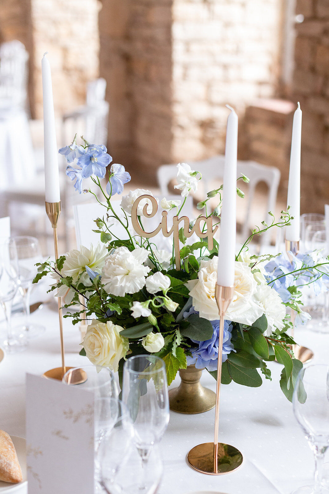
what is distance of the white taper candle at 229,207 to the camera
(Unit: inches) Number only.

38.7

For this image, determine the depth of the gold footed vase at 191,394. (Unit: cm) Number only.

122.6

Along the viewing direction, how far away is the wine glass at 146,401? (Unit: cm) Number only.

95.9

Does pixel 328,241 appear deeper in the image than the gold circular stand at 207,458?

Yep.

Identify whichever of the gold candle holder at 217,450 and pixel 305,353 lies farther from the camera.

pixel 305,353

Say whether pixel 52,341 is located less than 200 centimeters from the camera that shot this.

Yep.

